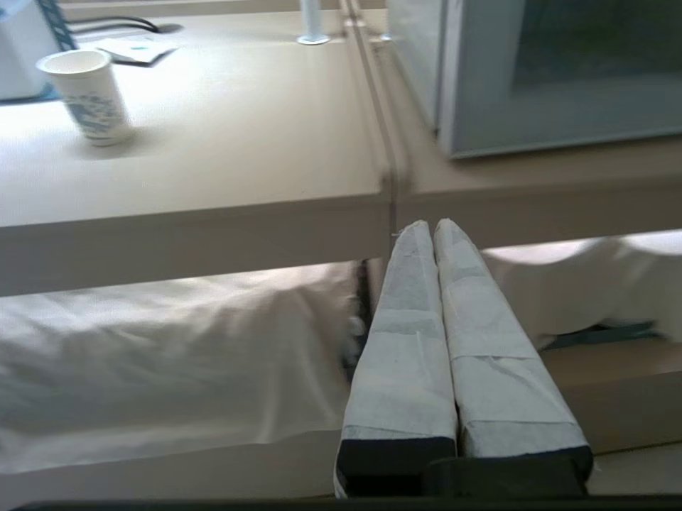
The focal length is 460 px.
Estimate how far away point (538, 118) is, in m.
0.513
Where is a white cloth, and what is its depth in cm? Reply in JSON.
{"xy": [131, 371], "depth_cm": 78.9}
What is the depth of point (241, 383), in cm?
81.6
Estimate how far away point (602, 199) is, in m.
0.552
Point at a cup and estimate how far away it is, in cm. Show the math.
Location: (77, 69)
Edges: (68, 109), (113, 79)
Span in pixels = sqrt((113 - 68)^2 + (109 - 79)^2) = 54 px
Physical span: about 6.2 cm
Distance = focal length * physical span / span in pixels = 460 * 6.2 / 54 = 52.8 cm
